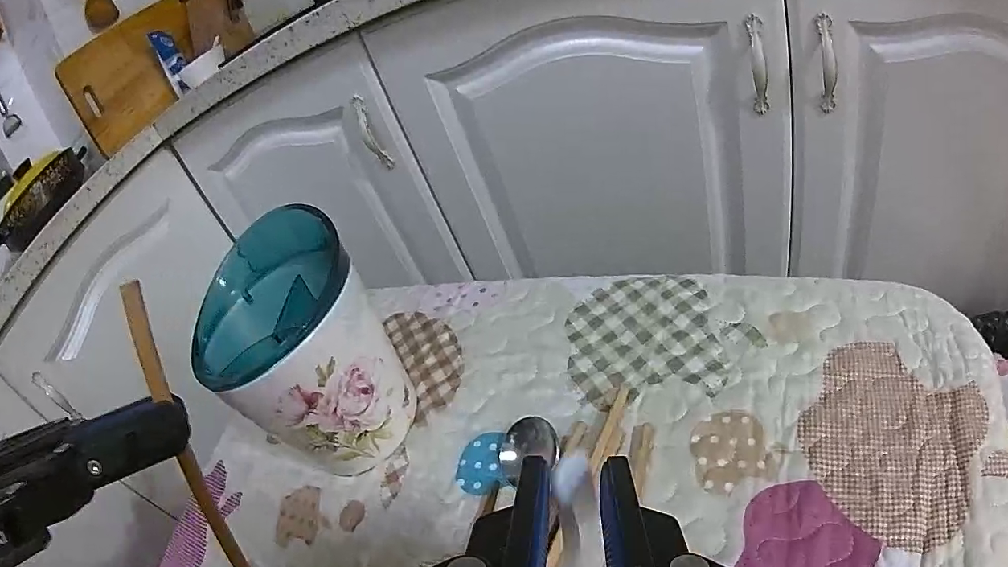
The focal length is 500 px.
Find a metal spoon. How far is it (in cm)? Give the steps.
Location: (530, 435)
Edges: (499, 461), (556, 433)
Size in the image = sqrt((556 - 499)**2 + (461 - 433)**2) = 64 px
Actual size ~ 3.6 cm
Distance from the camera = focal length * actual size / size in the image = 500 * 3.6 / 64 = 28.1 cm
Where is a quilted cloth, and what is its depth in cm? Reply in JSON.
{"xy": [833, 445], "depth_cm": 23.5}
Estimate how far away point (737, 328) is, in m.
0.302
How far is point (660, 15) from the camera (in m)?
0.392
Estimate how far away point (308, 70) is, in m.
0.482
